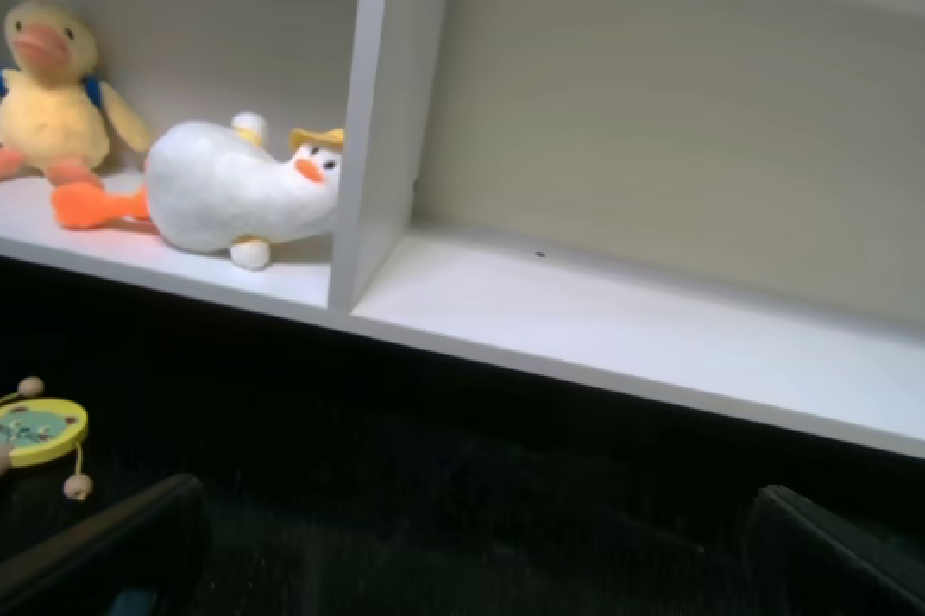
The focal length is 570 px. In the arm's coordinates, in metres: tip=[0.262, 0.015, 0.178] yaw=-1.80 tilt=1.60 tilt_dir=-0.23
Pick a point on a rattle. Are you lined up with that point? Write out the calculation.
Rattle: pixel (26, 430)
Spot straight below the gripper: below the image
Gap right in the image ≈ -0.210 m
Gap up in the image ≈ 0.150 m
Image right, in the arm's axes = (cos(yaw), sin(yaw)) = (cos(-1.80), sin(-1.80)) = (-0.227, -0.974)
Image up, in the arm's axes = (-sin(yaw), cos(yaw)) = (0.974, -0.227)
Move = gap right * image right + gap up * image up = -0.210 * (-0.227, -0.974) + 0.150 * (0.974, -0.227) = (0.194, 0.170) m
New position = tip + move = (0.262, 0.015) + (0.194, 0.170) = (0.456, 0.185) m
Distance to move = sqrt(0.194^2 + 0.170^2) = 0.258 m
Lined up (within 0.02 m)? 0.258 >= 0.02, so no
